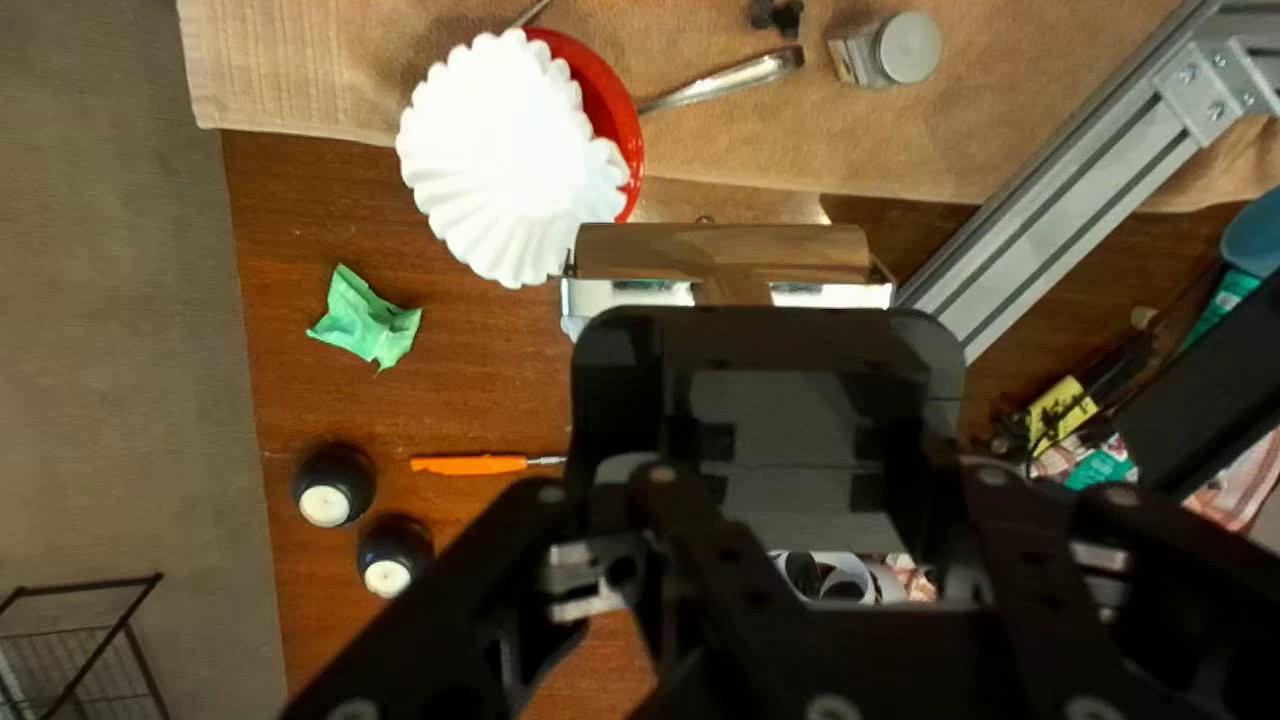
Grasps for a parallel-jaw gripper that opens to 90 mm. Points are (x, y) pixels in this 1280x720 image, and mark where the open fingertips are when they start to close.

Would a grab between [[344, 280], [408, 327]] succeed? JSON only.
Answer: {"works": false, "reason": "too_narrow"}

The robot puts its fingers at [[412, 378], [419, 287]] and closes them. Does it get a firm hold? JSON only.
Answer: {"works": false, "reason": "slips"}

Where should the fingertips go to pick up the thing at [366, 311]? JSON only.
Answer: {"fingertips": [[318, 294], [424, 344]]}

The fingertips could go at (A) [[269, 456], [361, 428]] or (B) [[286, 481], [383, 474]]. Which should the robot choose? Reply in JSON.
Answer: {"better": "B", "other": "misses"}

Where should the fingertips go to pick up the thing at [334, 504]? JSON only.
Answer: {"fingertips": [[289, 461], [384, 503]]}

